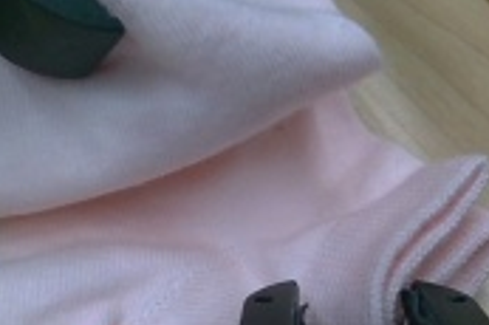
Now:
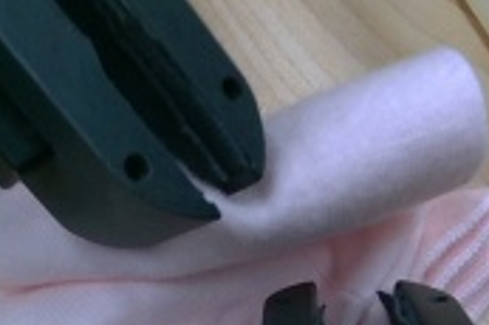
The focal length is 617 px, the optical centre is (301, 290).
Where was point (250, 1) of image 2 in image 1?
out of view
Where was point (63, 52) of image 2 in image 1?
out of view
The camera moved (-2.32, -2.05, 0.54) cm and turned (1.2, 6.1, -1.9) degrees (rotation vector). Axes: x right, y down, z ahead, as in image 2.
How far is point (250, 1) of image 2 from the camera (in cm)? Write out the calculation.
Match in image 1: out of view, so can't triangulate
Depth by eye ≈ 16.7 cm
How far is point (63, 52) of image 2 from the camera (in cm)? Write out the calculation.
Match in image 1: out of view, so can't triangulate
Depth by eye ≈ 6.5 cm
